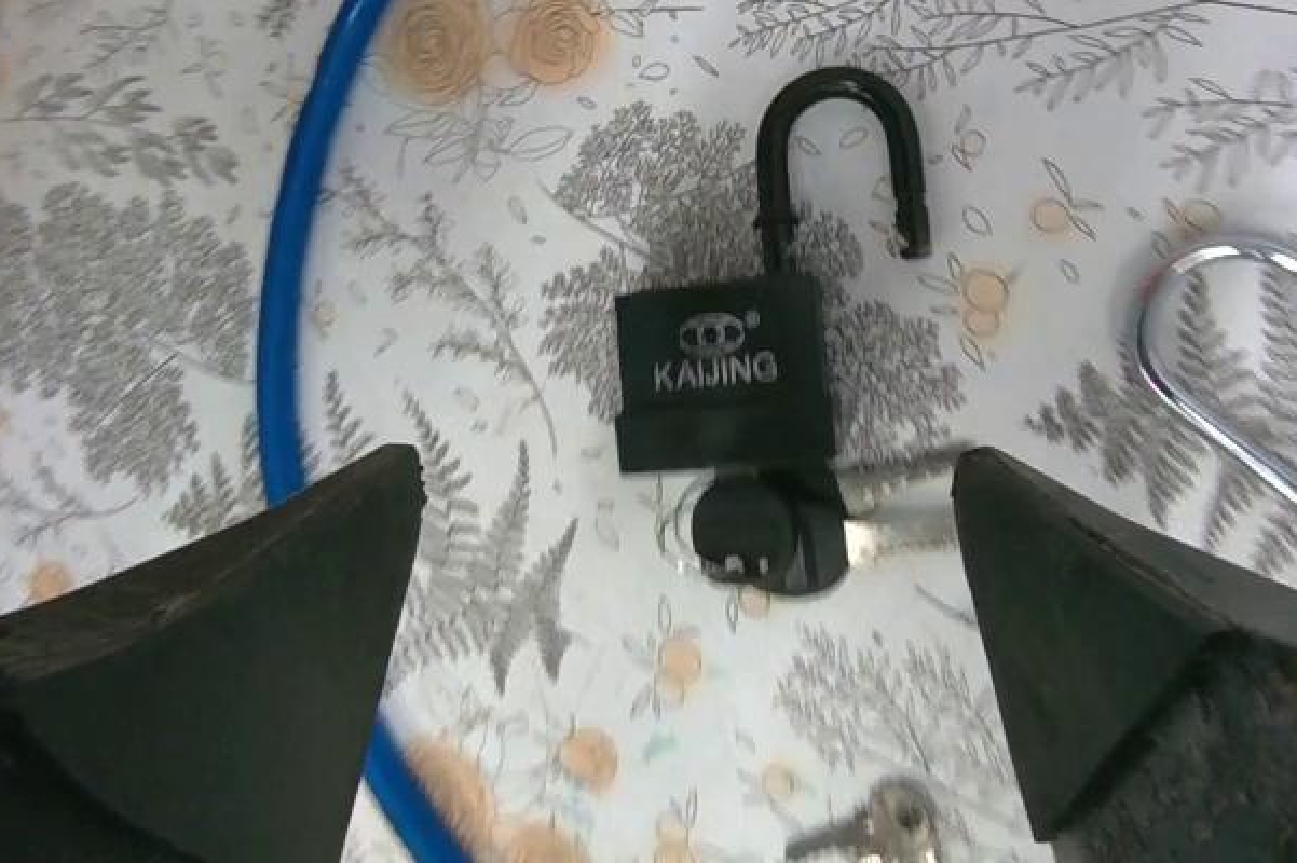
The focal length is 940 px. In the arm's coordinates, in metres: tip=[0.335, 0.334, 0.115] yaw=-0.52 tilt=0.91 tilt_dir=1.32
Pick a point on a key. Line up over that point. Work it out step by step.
Key: pixel (896, 797)
Spot straight below the gripper: (799, 429)
Offset right in the image: about 0.020 m
Offset up in the image: about -0.100 m
Image right, in the arm's axes = (cos(yaw), sin(yaw)) = (cos(-0.52), sin(-0.52)) = (0.868, -0.497)
Image up, in the arm's axes = (-sin(yaw), cos(yaw)) = (0.497, 0.868)
Move = offset right * image right + offset up * image up = 0.020 * (0.868, -0.497) + (-0.100) * (0.497, 0.868) = (-0.032, -0.097) m
New position = tip + move = (0.335, 0.334) + (-0.032, -0.097) = (0.303, 0.237) m
Distance to move = sqrt((-0.032)^2 + (-0.097)^2) = 0.102 m
Lined up before the move (within 0.02 m)? 0.102 >= 0.02, so no
